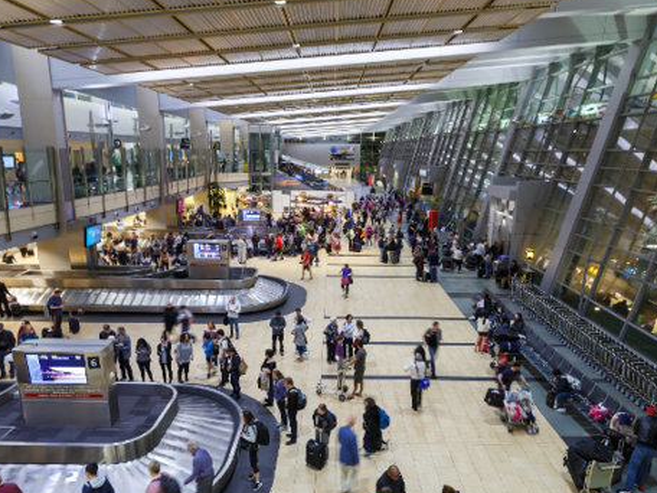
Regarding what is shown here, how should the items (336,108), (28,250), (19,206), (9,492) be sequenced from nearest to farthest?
(9,492) < (19,206) < (28,250) < (336,108)

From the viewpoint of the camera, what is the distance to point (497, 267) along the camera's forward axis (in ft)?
67.2

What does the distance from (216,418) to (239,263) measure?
15453 millimetres

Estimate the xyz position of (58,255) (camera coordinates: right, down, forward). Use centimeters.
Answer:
(-938, 40, 1935)

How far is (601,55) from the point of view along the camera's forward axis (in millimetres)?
18487

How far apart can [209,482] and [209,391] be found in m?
3.66

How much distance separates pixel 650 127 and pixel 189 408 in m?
13.8

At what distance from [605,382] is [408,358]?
184 inches

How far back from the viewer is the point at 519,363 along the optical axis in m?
10.7

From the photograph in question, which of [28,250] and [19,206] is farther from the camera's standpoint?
[28,250]

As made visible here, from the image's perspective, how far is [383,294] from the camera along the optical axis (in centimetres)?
1990

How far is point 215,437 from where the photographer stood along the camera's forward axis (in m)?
9.34

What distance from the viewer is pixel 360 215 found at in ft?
124

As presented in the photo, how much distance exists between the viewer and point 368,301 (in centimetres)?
1884

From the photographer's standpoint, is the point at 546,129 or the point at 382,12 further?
the point at 546,129

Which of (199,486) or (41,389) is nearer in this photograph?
(199,486)

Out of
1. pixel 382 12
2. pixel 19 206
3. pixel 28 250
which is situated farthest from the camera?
pixel 28 250

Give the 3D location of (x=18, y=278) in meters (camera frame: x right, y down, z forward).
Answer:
(-10.89, 1.22, 19.59)

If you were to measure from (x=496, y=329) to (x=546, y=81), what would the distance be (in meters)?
14.3

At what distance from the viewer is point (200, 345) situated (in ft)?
48.6

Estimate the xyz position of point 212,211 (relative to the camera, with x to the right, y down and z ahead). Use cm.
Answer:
(-802, -236, 3821)

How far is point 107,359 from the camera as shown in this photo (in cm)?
909

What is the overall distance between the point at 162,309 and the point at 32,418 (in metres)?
9.26
